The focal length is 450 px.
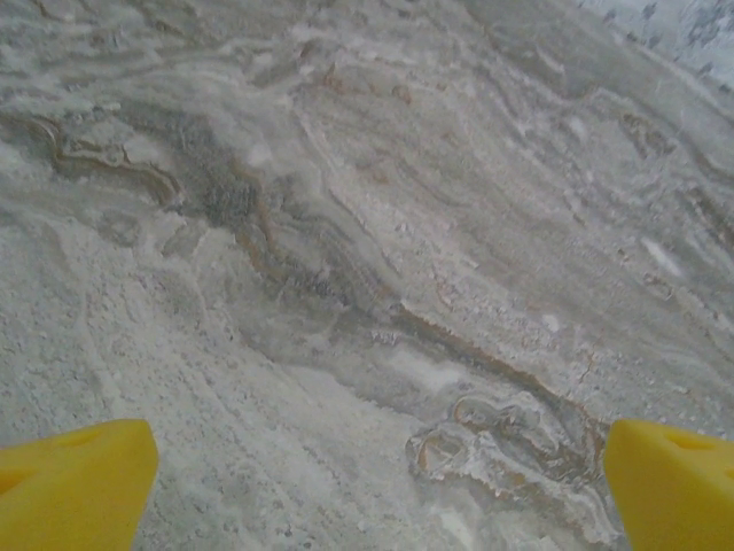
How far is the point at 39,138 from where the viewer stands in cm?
19.9

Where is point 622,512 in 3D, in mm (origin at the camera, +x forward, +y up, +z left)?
(89, -47, -50)

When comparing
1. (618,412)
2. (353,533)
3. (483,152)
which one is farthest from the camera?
(483,152)

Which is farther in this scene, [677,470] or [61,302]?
[61,302]

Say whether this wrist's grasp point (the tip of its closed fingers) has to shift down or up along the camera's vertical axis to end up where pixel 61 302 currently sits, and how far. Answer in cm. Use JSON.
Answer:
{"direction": "up", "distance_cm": 2.5}

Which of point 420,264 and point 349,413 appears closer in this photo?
point 349,413

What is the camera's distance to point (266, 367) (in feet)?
0.606

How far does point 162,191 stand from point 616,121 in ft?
1.096

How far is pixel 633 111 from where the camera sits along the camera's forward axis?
36.6cm

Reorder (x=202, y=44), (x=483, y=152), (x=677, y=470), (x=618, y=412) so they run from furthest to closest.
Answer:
(x=483, y=152) > (x=202, y=44) > (x=618, y=412) > (x=677, y=470)

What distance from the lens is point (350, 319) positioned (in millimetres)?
206

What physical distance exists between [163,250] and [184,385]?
59 mm

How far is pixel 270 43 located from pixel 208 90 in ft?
0.190

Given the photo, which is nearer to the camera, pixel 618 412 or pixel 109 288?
pixel 109 288

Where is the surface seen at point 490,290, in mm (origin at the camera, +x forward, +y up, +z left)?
(238, -8, -62)

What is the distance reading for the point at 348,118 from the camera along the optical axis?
10.31 inches

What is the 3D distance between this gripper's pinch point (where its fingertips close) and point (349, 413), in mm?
97

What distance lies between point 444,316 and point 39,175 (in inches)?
7.56

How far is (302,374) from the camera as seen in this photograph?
0.188 metres

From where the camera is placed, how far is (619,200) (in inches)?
12.08

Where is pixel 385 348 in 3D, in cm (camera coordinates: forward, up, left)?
(20.5, -3.3, -0.6)

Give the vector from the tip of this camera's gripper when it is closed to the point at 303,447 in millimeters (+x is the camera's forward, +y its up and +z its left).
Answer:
(82, -32, 28)

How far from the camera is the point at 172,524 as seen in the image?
0.151 meters

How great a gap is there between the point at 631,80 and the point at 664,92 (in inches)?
1.47

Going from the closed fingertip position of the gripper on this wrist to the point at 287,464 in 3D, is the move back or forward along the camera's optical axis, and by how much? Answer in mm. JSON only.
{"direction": "forward", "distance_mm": 78}

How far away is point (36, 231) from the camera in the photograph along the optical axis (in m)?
0.181

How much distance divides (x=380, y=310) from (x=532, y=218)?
0.122 m
